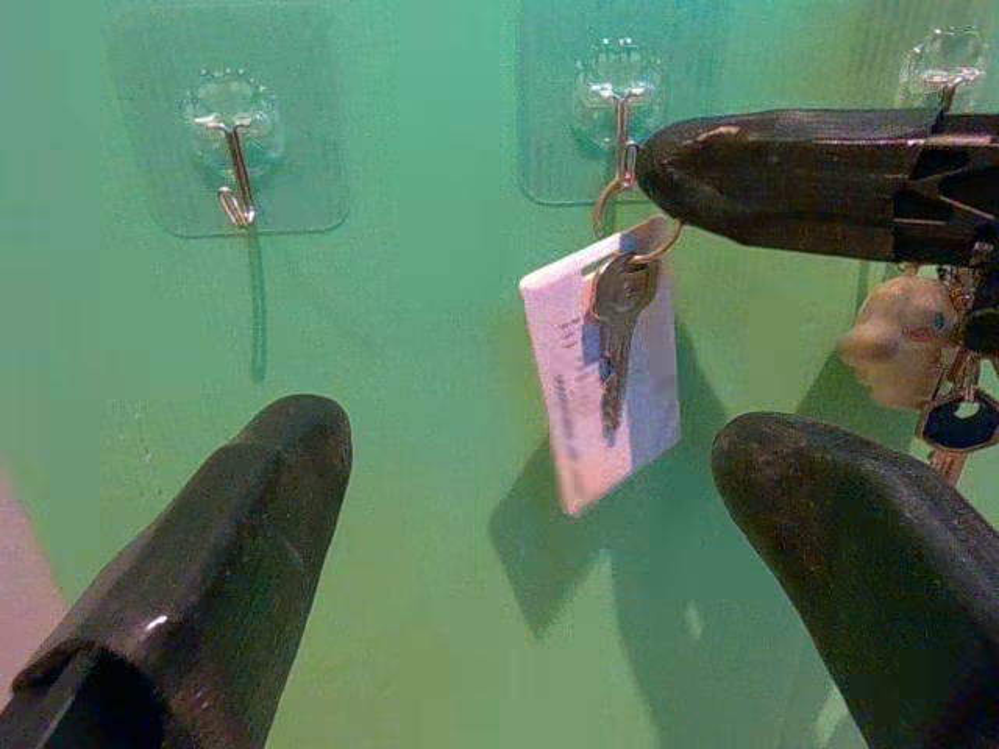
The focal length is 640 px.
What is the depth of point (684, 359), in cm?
20.6
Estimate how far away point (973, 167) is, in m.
0.114
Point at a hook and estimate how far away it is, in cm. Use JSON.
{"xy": [241, 209], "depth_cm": 17.5}
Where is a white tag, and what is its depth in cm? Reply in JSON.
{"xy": [595, 461], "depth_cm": 19.8}
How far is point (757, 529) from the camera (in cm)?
9.1
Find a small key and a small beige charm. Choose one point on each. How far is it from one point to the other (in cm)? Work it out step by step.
Small key: pixel (626, 287), depth ≈ 17.6 cm
Small beige charm: pixel (899, 336), depth ≈ 17.4 cm
Difference in the image plane ≈ 7.6 cm
Depth difference = 17.6 − 17.4 = 0.2 cm
Distance = √(difference in the image plane² + depth difference²) = √(7.6² + 0.2²) = 7.6 cm
